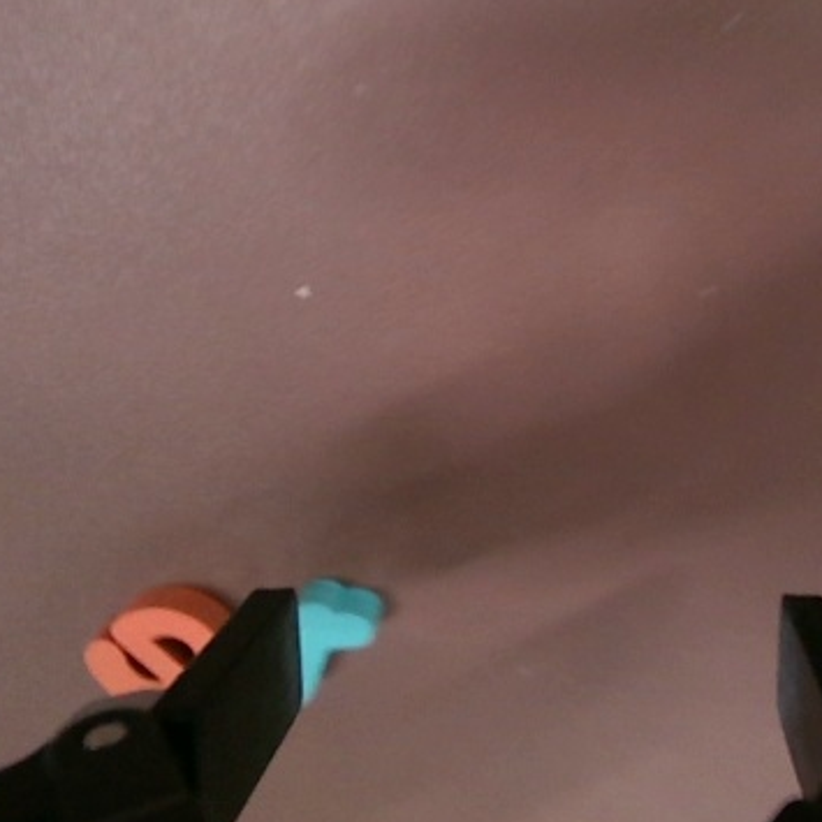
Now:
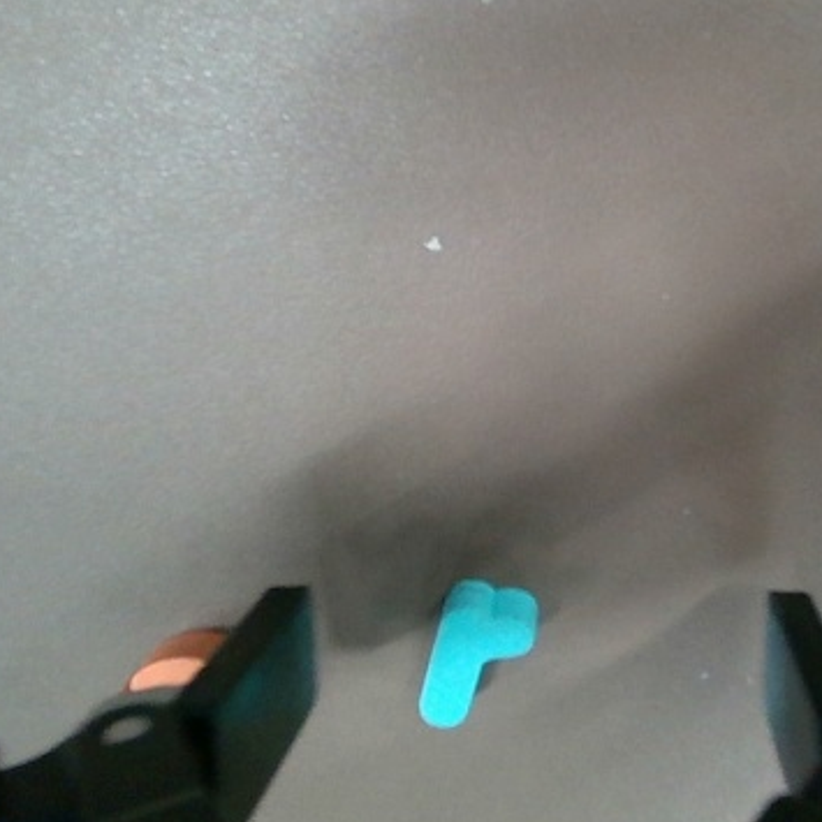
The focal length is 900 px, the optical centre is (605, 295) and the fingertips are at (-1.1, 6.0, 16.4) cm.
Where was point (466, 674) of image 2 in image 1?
[310, 660]
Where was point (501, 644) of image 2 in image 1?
[340, 636]
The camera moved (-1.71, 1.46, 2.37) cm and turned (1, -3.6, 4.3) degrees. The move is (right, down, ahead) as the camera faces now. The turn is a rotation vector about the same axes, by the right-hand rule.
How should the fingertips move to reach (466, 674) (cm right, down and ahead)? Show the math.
In image 1: (310, 660)
Lens distortion: small
With the camera's turn undone = (310, 660) rotated by (-1, 3.6, -4.3) degrees = (398, 691)
Shift in x = 398 − 466 = -68 px
Pixels from centre = 398 − 605 = -207 px
Depth = (focal length × move right − pixels from centre × move ahead) / shift = (900 × (-1.71) − (-207) × 2.37) / (-68) = (-1539 − (-490.59)) / (-68) = -1048.41 / (-68) = 15.4 cm
Right of the camera = (x − centre x) × depth / focal length = (466 − 605) × 15.4 / 900 = -2.4 cm
Down from the camera = (y − centre y) × depth / focal length = (674 − 295) × 15.4 / 900 = 6.5 cm
From the fingertips = (right, down, depth) − fingertips = (-2.4, 6.5, 15.4) − (-1.1, 6.0, 16.4) = (-1.3, 0.5, -1.0) cm
Between the fingers? yes
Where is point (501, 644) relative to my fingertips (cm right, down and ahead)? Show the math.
In image 1: (340, 636)
Lens distortion: small
With the camera's turn undone = (340, 636) rotated by (-1, 3.6, -4.3) degrees = (425, 665)
Shift in x = 425 − 501 = -76 px
Pixels from centre = 425 − 605 = -180 px
Depth = (focal length × move right − pixels from centre × move ahead) / shift = (900 × (-1.71) − (-180) × 2.37) / (-76) = (-1539 − (-426.6)) / (-76) = -1112.4 / (-76) = 14.6 cm
Right of the camera = (x − centre x) × depth / focal length = (501 − 605) × 14.6 / 900 = -1.7 cm
Down from the camera = (y − centre y) × depth / focal length = (644 − 295) × 14.6 / 900 = 5.7 cm
From the fingertips = (right, down, depth) − fingertips = (-1.7, 5.7, 14.6) − (-1.1, 6.0, 16.4) = (-0.6, -0.3, -1.8) cm
Between the fingers? yes
